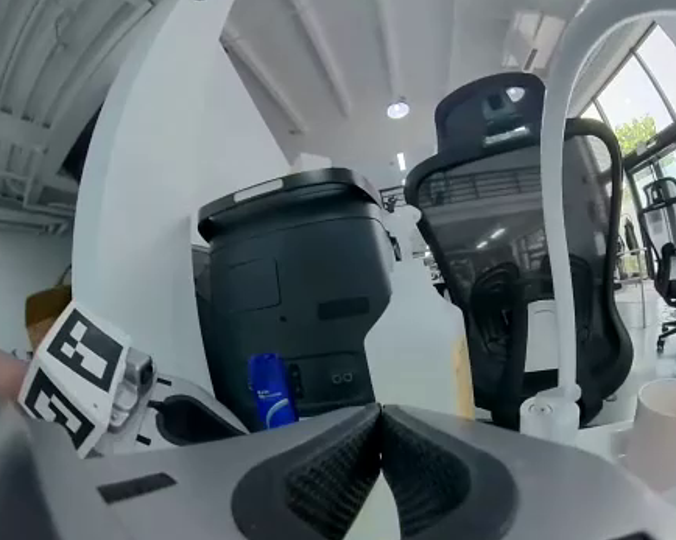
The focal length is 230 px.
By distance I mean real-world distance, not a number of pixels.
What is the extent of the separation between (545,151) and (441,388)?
7.49 inches

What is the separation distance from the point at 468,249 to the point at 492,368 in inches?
12.36

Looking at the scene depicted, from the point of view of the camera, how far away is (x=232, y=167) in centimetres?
222.0

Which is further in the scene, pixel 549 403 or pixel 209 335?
pixel 209 335

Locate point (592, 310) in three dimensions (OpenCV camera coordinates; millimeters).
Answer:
(599, 88, 359)

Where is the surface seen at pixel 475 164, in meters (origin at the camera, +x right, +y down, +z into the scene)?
(0.292, -0.239, 0.439)

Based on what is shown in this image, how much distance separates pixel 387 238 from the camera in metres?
0.609

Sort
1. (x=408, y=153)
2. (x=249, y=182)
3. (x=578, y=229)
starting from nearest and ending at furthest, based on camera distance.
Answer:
1. (x=578, y=229)
2. (x=249, y=182)
3. (x=408, y=153)

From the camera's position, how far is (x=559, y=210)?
13.3cm

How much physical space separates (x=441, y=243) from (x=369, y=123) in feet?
22.011

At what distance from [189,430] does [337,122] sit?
740.4 centimetres

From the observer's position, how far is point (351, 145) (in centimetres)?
615.3

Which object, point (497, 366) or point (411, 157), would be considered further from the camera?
point (411, 157)

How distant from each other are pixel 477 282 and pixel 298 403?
53.8 cm

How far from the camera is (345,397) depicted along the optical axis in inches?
20.18

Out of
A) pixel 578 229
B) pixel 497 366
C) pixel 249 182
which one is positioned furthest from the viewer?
pixel 249 182

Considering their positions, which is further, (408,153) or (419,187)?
(408,153)

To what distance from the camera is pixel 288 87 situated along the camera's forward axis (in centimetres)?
515.0

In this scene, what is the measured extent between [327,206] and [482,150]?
0.371 metres

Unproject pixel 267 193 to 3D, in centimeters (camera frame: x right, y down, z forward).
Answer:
(-16.6, -17.6, 53.7)

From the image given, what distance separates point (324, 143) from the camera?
248.93 inches

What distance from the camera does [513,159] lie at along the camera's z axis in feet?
1.283

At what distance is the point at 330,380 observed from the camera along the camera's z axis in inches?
20.56
